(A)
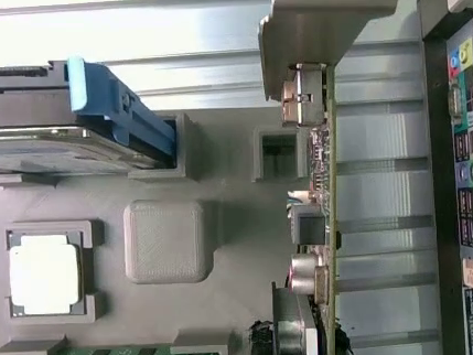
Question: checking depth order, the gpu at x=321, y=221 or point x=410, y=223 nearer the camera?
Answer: the gpu at x=321, y=221

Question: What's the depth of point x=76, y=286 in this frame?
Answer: 27.7 cm

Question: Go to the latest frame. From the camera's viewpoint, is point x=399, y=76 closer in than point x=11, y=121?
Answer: no

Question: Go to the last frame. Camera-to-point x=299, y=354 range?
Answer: 11.3 cm

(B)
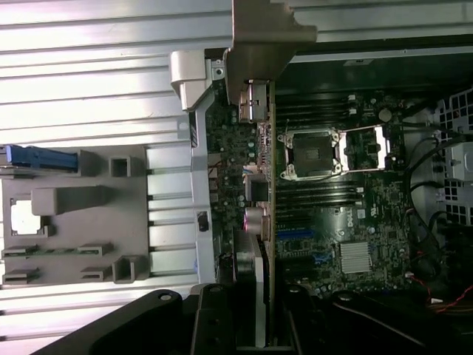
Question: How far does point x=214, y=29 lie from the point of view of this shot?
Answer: 45.1 cm

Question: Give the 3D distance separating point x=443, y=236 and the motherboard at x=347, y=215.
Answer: 14.1 cm

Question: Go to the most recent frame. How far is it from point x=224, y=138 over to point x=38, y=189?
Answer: 24.3 cm

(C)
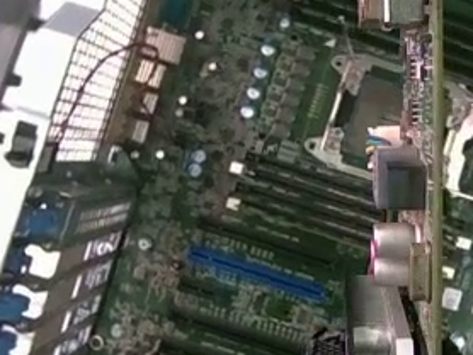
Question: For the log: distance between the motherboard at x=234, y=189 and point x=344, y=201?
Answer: 7.0 cm

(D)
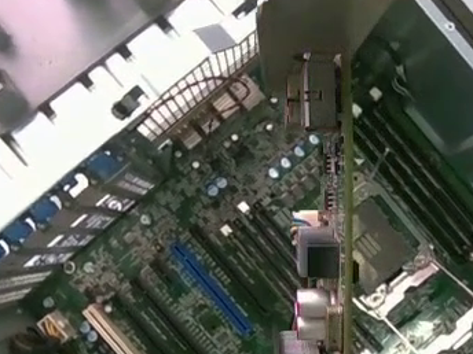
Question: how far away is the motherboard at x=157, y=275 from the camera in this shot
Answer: 41.8 cm

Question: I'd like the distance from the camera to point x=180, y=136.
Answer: 42.3 cm

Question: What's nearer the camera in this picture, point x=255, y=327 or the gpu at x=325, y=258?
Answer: the gpu at x=325, y=258

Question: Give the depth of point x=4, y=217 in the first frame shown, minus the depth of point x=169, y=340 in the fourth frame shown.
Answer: -12.3 cm

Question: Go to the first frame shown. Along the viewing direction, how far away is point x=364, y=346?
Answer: 28.2 cm

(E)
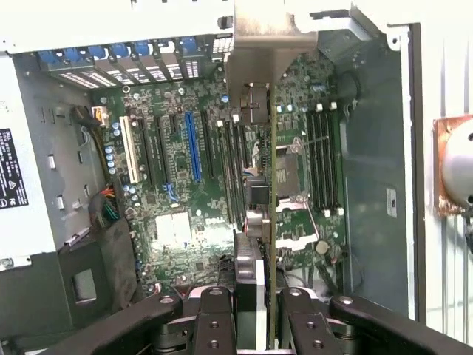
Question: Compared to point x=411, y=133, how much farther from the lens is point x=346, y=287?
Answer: 18.6 cm

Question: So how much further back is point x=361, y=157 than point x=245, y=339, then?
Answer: 25.2 cm

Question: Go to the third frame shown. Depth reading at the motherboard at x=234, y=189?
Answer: 43.2 cm

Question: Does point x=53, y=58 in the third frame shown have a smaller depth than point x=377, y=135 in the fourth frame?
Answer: yes

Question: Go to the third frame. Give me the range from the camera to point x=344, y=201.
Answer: 42.2 cm

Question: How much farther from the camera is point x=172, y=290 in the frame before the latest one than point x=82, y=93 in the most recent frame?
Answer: 7.3 cm

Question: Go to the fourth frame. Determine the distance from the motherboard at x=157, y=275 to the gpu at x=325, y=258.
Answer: 30.3 cm

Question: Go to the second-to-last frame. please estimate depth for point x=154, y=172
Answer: 39.5 cm

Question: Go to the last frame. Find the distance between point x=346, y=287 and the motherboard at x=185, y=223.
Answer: 26.9 cm

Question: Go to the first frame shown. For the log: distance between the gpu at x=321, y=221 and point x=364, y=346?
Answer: 19.7 cm

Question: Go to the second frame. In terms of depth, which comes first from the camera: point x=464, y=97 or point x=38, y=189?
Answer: point x=38, y=189

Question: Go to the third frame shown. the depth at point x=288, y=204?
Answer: 42.8 cm

